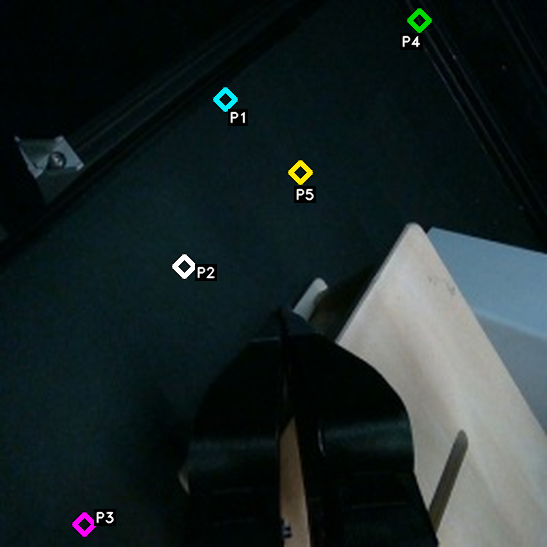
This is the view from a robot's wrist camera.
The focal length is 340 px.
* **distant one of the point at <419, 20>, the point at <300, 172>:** the point at <419, 20>
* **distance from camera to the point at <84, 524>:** 6.8in
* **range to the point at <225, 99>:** 9.5in
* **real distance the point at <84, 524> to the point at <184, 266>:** 4.6in
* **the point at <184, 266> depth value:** 8.4in
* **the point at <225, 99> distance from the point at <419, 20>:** 9.3in
